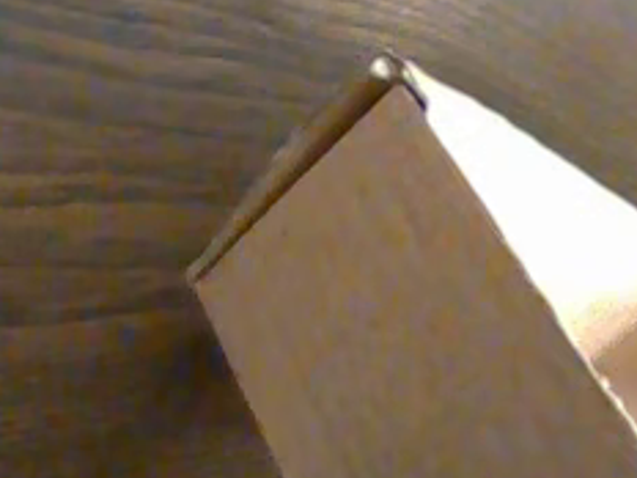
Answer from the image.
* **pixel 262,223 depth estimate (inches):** 4.4
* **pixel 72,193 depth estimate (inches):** 4.5
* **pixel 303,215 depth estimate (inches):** 4.3
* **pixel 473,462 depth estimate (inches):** 3.7
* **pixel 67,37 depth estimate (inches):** 4.5
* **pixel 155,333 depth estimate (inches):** 5.0
